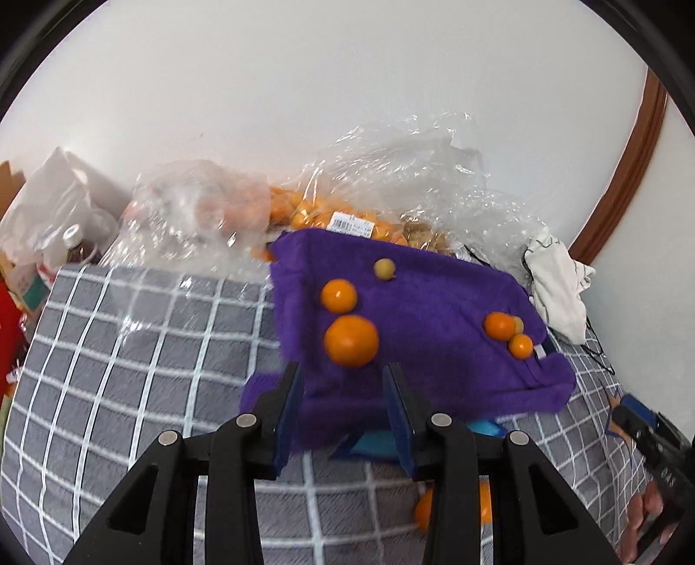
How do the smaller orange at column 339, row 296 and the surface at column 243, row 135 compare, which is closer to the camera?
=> The smaller orange at column 339, row 296.
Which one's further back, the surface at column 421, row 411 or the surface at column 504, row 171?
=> The surface at column 504, row 171.
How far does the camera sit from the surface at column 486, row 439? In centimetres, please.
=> 6.9 cm.
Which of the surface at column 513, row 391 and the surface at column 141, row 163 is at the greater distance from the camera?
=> The surface at column 141, row 163.
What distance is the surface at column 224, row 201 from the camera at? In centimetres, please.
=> 26.2 cm.
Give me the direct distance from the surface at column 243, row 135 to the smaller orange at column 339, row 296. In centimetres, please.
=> 28.8 cm.
